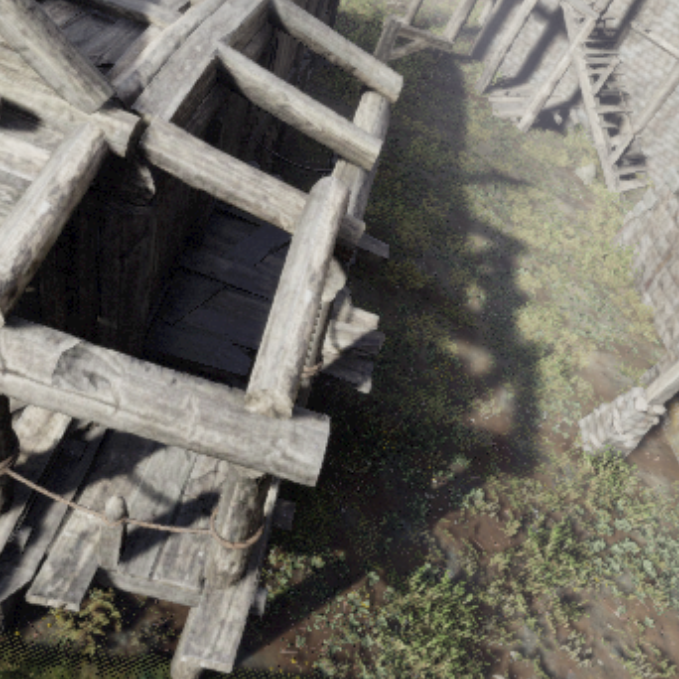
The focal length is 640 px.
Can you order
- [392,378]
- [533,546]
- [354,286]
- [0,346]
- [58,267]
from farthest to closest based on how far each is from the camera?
[354,286] > [392,378] > [533,546] > [58,267] > [0,346]

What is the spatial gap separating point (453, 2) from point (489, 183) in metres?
14.2

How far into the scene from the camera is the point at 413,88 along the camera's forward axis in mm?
22145

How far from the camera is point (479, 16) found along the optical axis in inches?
1098

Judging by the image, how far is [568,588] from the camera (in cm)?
1093

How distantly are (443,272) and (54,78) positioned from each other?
37.4 feet

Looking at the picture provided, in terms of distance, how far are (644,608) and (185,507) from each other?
324 inches

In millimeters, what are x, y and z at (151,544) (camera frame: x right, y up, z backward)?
(-1946, -2118, -6762)

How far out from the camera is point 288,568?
9864mm

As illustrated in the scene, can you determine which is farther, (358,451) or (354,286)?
(354,286)

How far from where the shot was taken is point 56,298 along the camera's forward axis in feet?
24.1

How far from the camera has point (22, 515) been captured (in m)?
6.48

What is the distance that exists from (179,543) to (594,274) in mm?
14169

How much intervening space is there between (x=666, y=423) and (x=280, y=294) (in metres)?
11.4

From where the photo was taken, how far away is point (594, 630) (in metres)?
10.5

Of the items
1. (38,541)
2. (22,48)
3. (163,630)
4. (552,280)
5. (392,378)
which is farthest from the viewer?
(552,280)

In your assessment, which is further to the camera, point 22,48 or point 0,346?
point 22,48

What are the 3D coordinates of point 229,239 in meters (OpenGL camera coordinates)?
(-1.75, 1.62, -10.08)

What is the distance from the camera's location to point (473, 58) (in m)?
25.7

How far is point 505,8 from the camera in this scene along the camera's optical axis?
2413 centimetres

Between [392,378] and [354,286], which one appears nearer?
[392,378]

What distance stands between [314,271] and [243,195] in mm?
1303

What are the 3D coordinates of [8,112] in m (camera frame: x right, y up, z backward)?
(-3.08, 2.13, -5.87)
